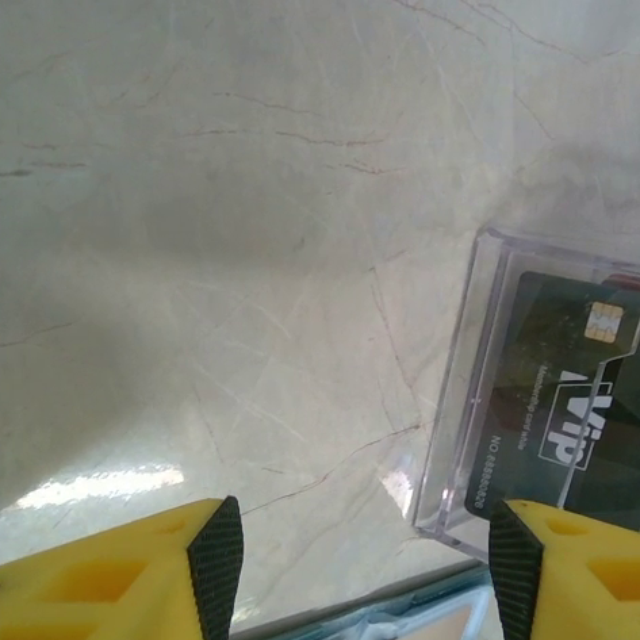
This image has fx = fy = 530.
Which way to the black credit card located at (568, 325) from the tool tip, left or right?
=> Right
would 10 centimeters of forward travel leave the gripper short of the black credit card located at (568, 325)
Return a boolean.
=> False
